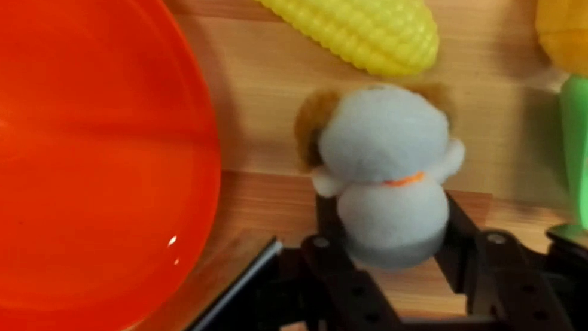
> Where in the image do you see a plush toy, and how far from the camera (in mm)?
(386, 137), 128 mm
